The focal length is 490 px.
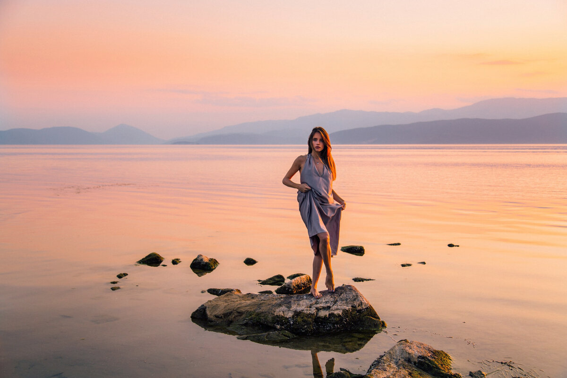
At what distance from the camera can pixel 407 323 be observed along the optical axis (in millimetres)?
7113

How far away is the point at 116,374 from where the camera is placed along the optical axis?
550 cm

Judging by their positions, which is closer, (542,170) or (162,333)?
(162,333)

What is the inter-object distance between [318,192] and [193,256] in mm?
5045

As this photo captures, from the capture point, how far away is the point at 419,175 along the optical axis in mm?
38281

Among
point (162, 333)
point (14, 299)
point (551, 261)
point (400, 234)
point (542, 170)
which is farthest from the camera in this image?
point (542, 170)

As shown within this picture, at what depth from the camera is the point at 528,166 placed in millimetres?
47812

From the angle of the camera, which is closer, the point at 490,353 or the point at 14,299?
the point at 490,353

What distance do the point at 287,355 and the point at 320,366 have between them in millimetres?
484

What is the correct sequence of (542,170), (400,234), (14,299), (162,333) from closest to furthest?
1. (162,333)
2. (14,299)
3. (400,234)
4. (542,170)

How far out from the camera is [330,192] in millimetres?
7492

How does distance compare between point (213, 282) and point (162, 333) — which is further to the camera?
point (213, 282)

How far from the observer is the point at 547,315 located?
7.39 metres

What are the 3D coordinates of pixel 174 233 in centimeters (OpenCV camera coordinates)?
(-315, 129, 1407)

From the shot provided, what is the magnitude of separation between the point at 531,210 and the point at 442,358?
1532 cm

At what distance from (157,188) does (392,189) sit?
13443mm

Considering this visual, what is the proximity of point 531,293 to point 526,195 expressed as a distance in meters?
17.2

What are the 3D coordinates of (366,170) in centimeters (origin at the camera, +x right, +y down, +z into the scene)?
(762, -167, 4491)

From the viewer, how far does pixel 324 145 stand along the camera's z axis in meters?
7.25

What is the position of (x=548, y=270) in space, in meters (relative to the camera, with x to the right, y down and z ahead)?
(5.38, 1.66, 9.91)

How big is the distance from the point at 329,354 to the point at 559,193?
22731 millimetres

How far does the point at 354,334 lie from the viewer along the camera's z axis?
675cm

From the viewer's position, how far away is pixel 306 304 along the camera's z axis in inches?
274
